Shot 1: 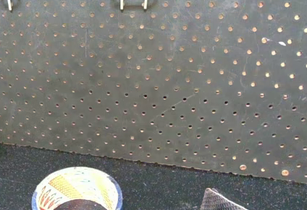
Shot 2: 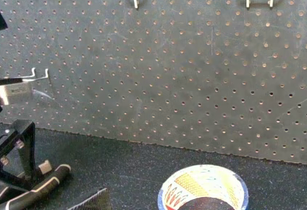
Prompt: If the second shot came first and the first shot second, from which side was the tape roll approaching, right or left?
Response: Right

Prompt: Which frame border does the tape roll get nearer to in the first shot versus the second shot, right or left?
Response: Left

